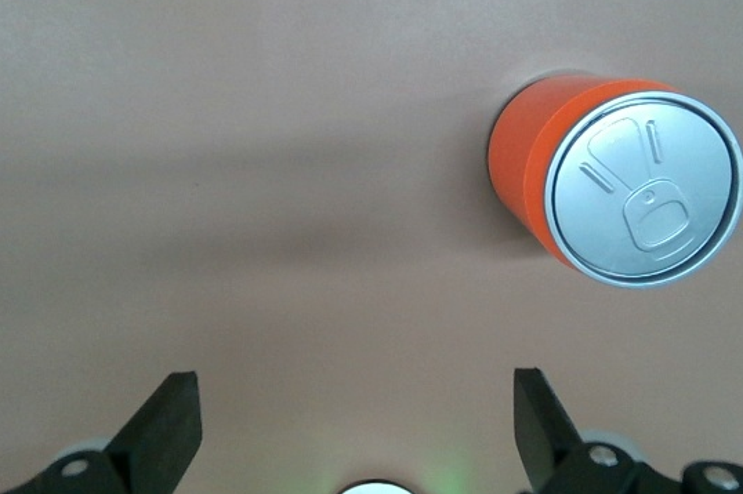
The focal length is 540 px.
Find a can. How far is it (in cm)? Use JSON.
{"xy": [618, 170], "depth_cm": 42.5}
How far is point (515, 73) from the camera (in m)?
0.61
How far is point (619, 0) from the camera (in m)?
0.59
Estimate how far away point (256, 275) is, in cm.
66.2
